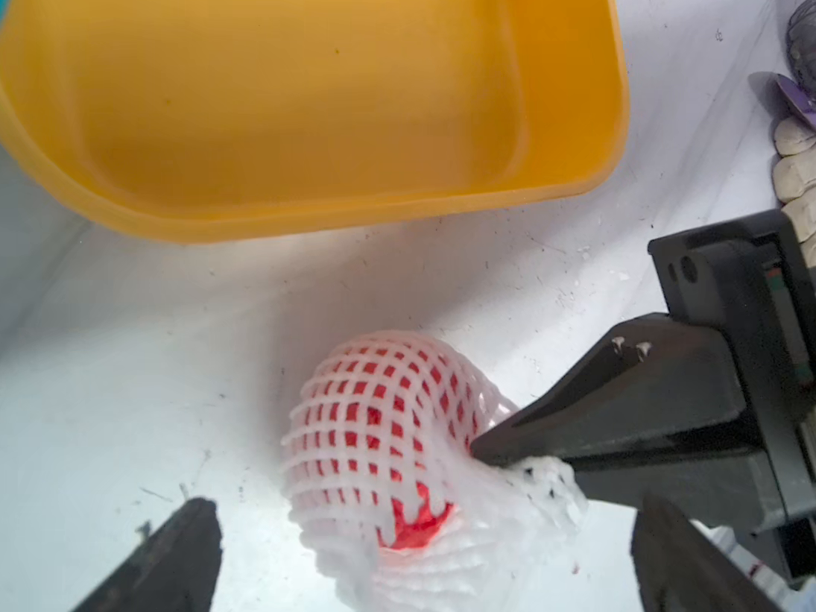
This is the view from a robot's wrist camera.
Given the gripper's current pointing direction, how far ahead of the fingertips is the yellow tub near [310, 33] in centimetres? Roughly is fine. Approximately 18 cm.
Would a move to the left bring the gripper in line with the yellow tub near [310, 33]? Answer yes or no. Yes.
